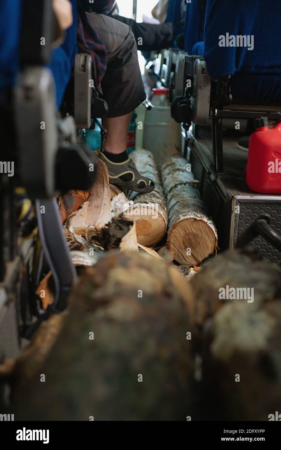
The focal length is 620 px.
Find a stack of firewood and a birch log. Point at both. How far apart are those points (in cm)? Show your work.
Stack of firewood: pixel (144, 213), depth ~ 212.9 cm
Birch log: pixel (186, 214), depth ~ 210.6 cm
Gap in the image plane ~ 14.5 cm
Depth gap = 212.9 - 210.6 = 2.3 cm
Straight-line distance = sqrt(gap in the image plane**2 + depth gap**2) = sqrt(14.5**2 + 2.3**2) = 14.7 cm
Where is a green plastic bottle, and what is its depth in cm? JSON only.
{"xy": [93, 138], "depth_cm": 293.9}
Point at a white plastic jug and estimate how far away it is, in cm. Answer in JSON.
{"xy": [161, 128], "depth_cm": 312.3}
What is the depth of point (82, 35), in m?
1.920
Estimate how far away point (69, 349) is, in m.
1.241
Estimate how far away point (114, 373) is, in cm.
121.7
